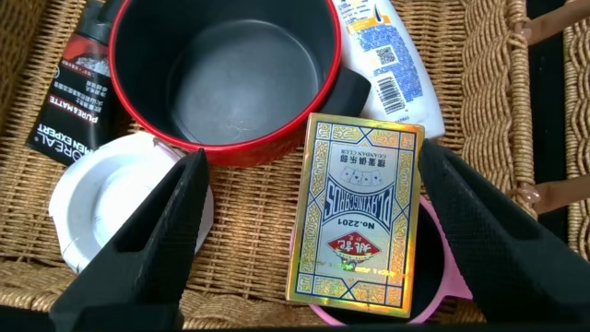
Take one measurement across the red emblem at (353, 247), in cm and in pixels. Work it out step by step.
True size ≈ 1.5 cm
Edge pixels: (345, 235), (362, 260)
Size in pixels = √((362 − 345)² + (260 − 235)²) = 30 px
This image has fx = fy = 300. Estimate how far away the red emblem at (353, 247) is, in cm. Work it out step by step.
Depth = focal length × true size ÷ size in pixels = 300 × 1.5 ÷ 30 = 15.0 cm
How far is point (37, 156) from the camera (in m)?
0.25
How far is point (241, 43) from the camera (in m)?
0.24
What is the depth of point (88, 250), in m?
0.20
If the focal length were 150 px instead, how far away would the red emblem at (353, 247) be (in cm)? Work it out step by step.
Depth = focal length × true size ÷ size in pixels = 150 × 1.5 ÷ 30 = 7.5 cm
